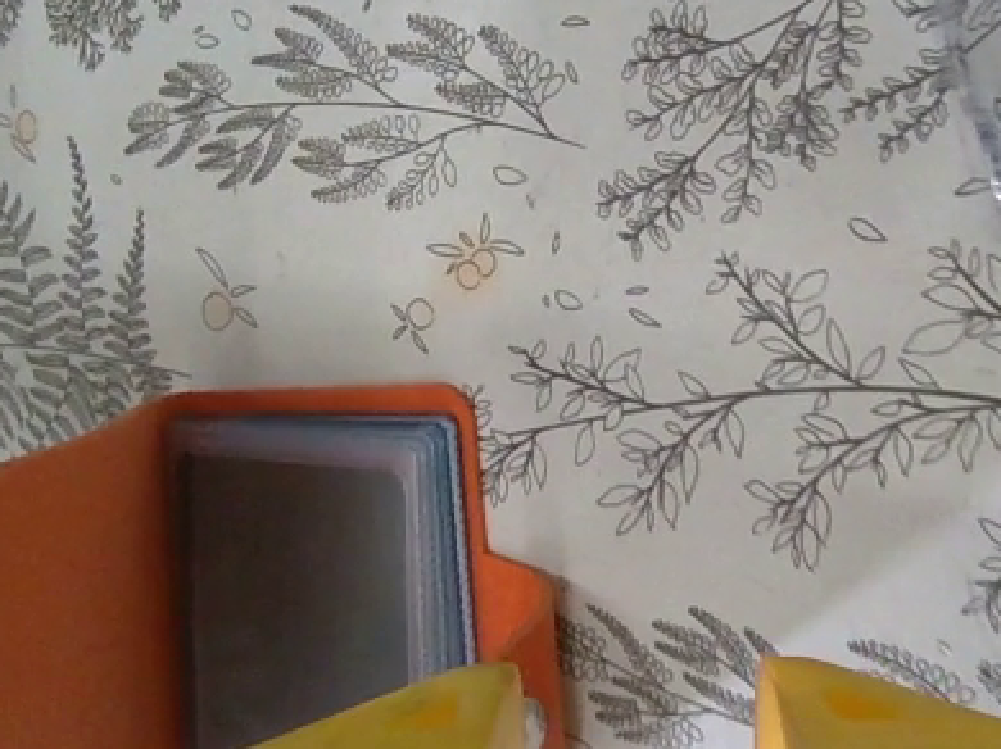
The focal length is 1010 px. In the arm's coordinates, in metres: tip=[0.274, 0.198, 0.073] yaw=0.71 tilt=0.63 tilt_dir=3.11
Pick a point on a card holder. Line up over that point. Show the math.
Card holder: at (57, 560)
Spot straight below the gripper: (834, 557)
Gap right in the image: about -0.114 m
Gap up in the image: about -0.002 m
Image right, in the arm's axes = (cos(yaw), sin(yaw)) = (cos(0.71), sin(0.71)) = (0.758, 0.652)
Image up, in the arm's axes = (-sin(yaw), cos(yaw)) = (-0.652, 0.758)
Move = gap right * image right + gap up * image up = -0.114 * (0.758, 0.652) + (-0.002) * (-0.652, 0.758) = (-0.085, -0.076) m
Target = tip + move = (0.274, 0.198) + (-0.085, -0.076) = (0.189, 0.122) m
Length of the move = sqrt((-0.085)^2 + (-0.076)^2) = 0.114 m
Lined up to begin with (within 0.02 m)? 0.114 >= 0.02, so no
